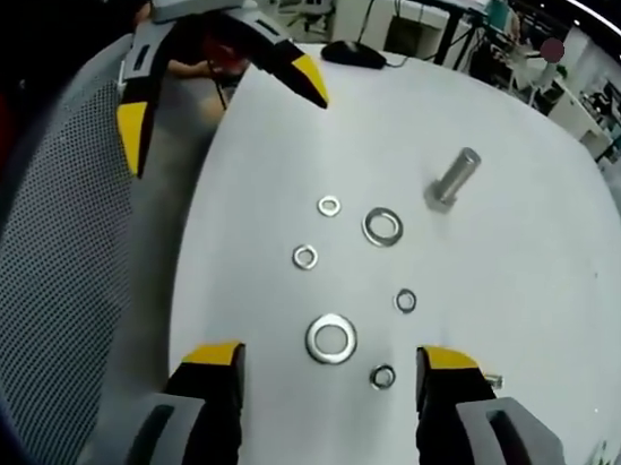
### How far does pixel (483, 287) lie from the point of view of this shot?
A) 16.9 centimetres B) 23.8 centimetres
A

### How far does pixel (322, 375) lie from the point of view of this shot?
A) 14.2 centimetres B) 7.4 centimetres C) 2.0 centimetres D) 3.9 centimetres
A

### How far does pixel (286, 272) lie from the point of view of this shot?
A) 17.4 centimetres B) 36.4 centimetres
A

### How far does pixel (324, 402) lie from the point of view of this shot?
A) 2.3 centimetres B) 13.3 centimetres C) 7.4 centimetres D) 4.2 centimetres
B

